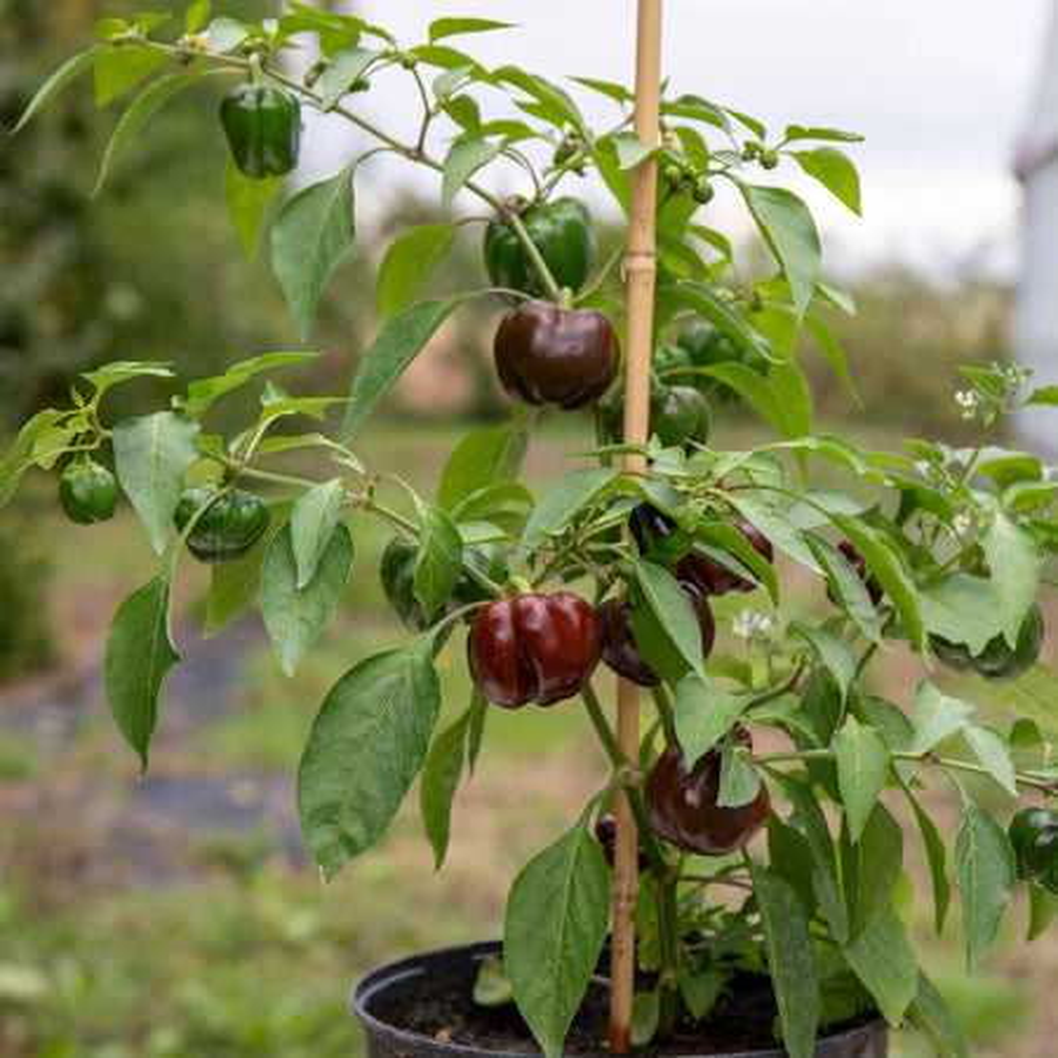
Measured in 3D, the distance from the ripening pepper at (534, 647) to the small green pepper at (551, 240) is 0.190 m.
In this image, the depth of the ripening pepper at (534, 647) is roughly 0.798 m.
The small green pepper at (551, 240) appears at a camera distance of 0.896 m.
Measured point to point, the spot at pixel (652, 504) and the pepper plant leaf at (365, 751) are 0.140 m apart.
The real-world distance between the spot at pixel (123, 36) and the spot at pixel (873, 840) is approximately 0.432 m.
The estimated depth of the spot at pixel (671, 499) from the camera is 0.787 m.
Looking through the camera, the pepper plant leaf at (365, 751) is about 0.790 m away.
